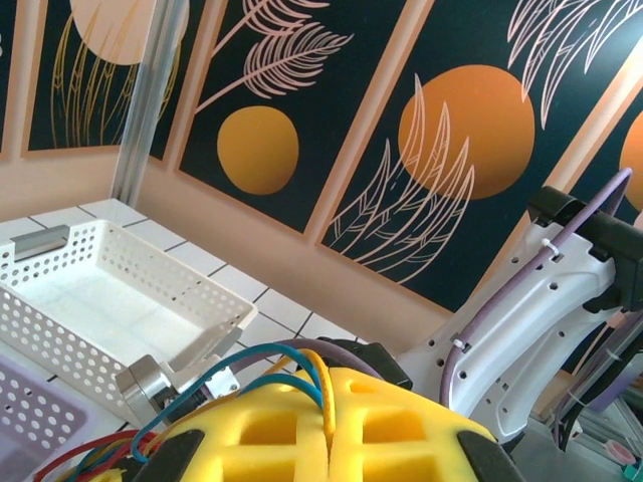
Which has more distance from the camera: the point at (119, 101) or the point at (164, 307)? the point at (119, 101)
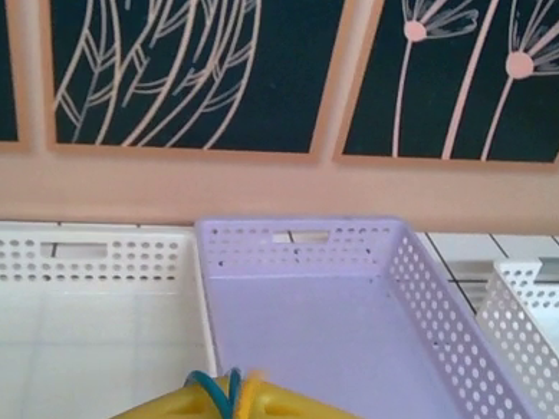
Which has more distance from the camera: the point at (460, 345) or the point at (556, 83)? the point at (556, 83)
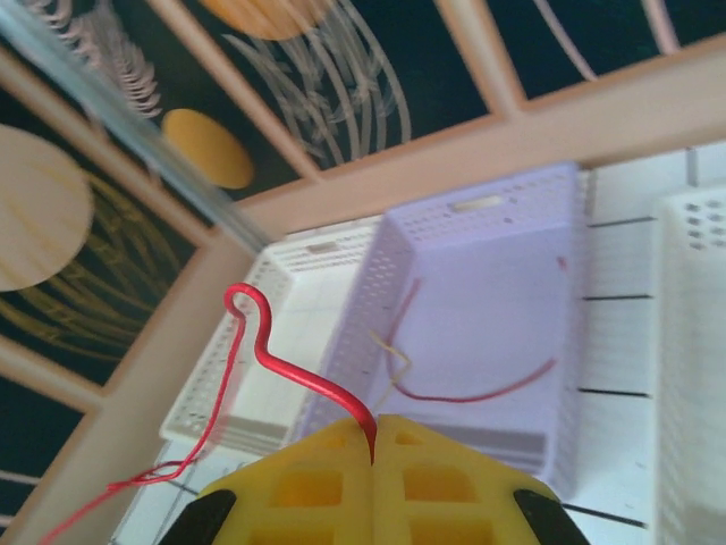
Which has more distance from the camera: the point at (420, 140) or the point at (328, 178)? the point at (328, 178)
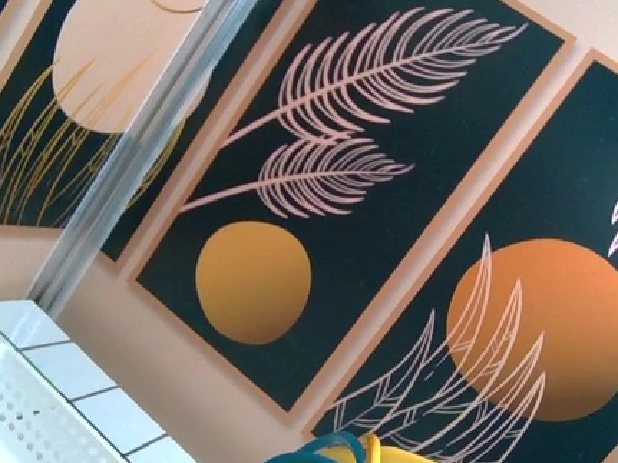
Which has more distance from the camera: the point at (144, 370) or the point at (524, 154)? the point at (144, 370)
